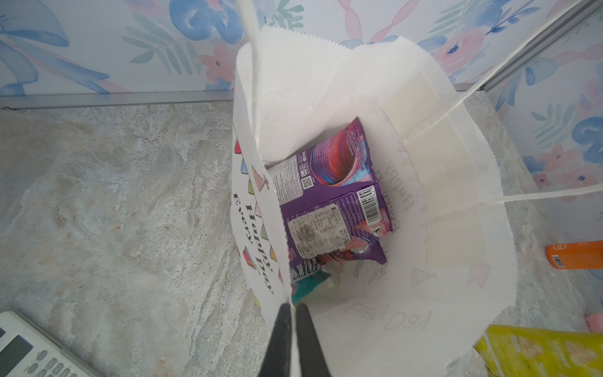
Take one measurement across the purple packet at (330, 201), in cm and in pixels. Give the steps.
Actual span: about 12.8 cm
Edges: (317, 144), (344, 259)
Apparent span = sqrt((344 - 317)^2 + (259 - 144)^2) = 118 px
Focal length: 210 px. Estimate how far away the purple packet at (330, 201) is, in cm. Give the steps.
Depth = focal length * actual span / apparent span = 210 * 12.8 / 118 = 22.8 cm
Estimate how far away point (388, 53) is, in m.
0.16
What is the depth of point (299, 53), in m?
0.13
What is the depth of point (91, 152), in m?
0.33
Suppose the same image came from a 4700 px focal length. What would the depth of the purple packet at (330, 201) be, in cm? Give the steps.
Depth = focal length * actual span / apparent span = 4700 * 12.8 / 118 = 509.8 cm
